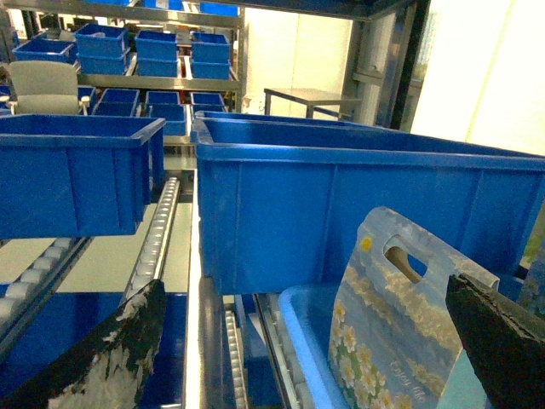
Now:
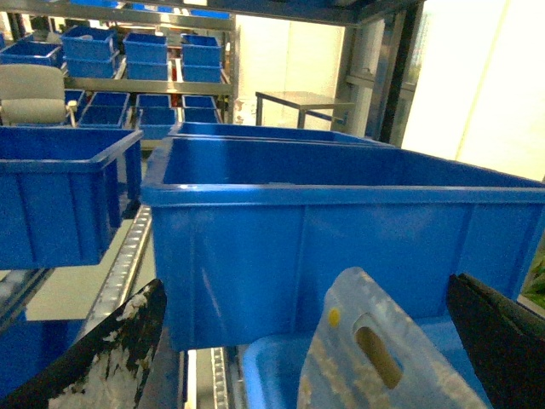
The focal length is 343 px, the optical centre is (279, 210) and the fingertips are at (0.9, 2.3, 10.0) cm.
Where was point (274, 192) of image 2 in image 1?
[310, 152]
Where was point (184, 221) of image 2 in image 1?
[232, 174]
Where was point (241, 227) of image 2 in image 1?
[280, 182]
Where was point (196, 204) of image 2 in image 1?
[244, 160]
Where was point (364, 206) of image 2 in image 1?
[383, 168]
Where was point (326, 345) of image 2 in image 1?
[359, 268]
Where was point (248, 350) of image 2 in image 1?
[281, 295]
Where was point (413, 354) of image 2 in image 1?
[436, 254]
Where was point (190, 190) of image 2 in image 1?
[239, 147]
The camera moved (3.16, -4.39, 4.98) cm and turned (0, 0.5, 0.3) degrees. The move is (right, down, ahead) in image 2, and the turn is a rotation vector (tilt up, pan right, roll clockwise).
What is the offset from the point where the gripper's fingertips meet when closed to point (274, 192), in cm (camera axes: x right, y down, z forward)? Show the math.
Match in image 1: (310, 152)
Lens distortion: small
Corrected for the turn = (310, 152) rotated by (0, -0.5, -0.3) degrees = (307, 152)
Disparity in y = 152 - 192 = -40 px
Pixels from centre = 152 - 210 = -58 px
Depth = (focal length * move down - pixels from centre * move ahead) / disparity = (343 * (-4.39) - (-58) * 4.98) / (-40) = (-1505.77 - (-288.84)) / (-40) = -1216.93 / (-40) = 30.4 cm
Right of the camera = (x - centre x) * depth / focal length = (274 - 279) * 30.4 / 343 = -0.4 cm
Down from the camera = (y - centre y) * depth / focal length = (192 - 210) * 30.4 / 343 = -1.6 cm
From the fingertips = (right, down, depth) - fingertips = (-0.4, -1.6, 30.4) - (0.9, 2.3, 10.0) = (-1.3, -3.9, 20.4) cm
If I closed now, would that point be between the fingertips? no
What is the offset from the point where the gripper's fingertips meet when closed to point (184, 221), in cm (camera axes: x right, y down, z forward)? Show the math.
Match in image 1: (232, 174)
Lens distortion: small
Corrected for the turn = (232, 174) rotated by (0, -0.5, -0.3) degrees = (229, 174)
Disparity in y = 174 - 221 = -47 px
Pixels from centre = 174 - 210 = -36 px
Depth = (focal length * move down - pixels from centre * move ahead) / disparity = (343 * (-4.39) - (-36) * 4.98) / (-47) = (-1505.77 - (-179.28)) / (-47) = -1326.49 / (-47) = 28.2 cm
Right of the camera = (x - centre x) * depth / focal length = (184 - 279) * 28.2 / 343 = -7.8 cm
Down from the camera = (y - centre y) * depth / focal length = (221 - 210) * 28.2 / 343 = 0.9 cm
From the fingertips = (right, down, depth) - fingertips = (-7.8, 0.9, 28.2) - (0.9, 2.3, 10.0) = (-8.7, -1.4, 18.2) cm
If I closed now, would that point be between the fingertips? no
